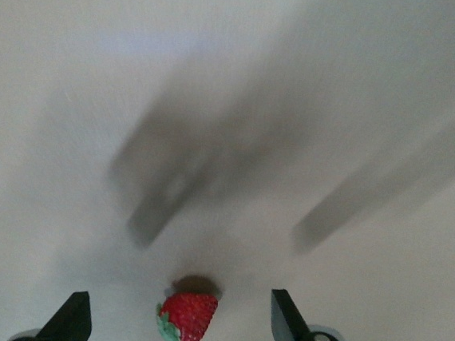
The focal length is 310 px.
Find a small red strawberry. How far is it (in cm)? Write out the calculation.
Location: (184, 316)
Edges: (156, 319), (209, 323)
Size in pixels = sqrt((209 - 156)**2 + (323 - 319)**2) = 53 px
True size ~ 3.4 cm
Depth = focal length * true size / size in pixels = 310 * 3.4 / 53 = 19.9 cm
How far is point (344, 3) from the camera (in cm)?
12.2
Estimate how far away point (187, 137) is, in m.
0.155
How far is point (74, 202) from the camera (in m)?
0.179
